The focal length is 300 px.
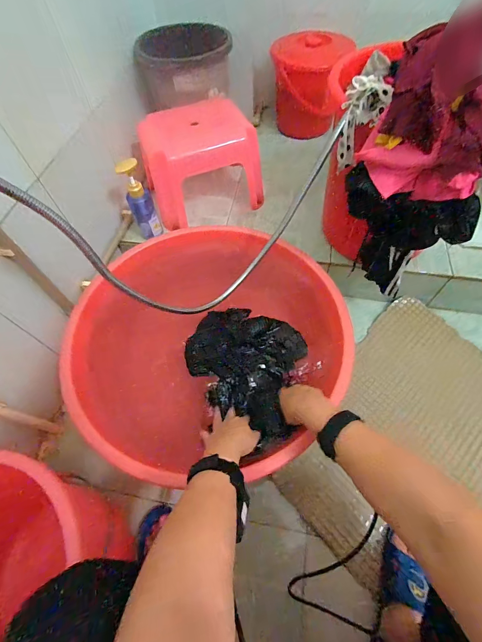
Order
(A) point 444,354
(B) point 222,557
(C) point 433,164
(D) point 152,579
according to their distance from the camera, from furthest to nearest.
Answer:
(A) point 444,354, (C) point 433,164, (B) point 222,557, (D) point 152,579

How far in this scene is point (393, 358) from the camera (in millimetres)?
808

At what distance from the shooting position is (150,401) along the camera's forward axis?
0.590 metres

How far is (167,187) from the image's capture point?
2.512ft

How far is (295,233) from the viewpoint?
2.718 feet

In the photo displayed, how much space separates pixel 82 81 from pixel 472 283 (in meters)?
1.047

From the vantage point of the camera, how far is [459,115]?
0.370m

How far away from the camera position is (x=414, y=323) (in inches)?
32.26

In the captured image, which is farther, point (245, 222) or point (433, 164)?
point (245, 222)

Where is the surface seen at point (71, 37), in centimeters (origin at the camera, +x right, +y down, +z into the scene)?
(-35.3, -59.3, 63.0)

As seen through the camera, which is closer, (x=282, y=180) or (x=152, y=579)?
(x=152, y=579)

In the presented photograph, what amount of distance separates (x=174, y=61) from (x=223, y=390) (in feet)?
2.662

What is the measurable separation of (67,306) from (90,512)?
1.446 ft

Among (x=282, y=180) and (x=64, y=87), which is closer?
(x=64, y=87)

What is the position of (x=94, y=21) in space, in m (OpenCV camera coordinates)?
(-0.328, -0.671, 0.675)

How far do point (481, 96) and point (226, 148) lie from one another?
1.729 ft

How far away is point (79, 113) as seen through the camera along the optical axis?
0.678m

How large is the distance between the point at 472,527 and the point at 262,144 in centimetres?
115.2

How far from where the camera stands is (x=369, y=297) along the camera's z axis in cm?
84.0

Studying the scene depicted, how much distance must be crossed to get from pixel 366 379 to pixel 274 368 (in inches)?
11.86

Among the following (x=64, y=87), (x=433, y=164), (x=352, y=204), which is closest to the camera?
(x=433, y=164)

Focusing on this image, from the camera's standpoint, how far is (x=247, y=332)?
2.194ft

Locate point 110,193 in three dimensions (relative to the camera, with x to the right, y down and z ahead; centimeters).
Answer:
(-34.3, -33.6, 79.5)
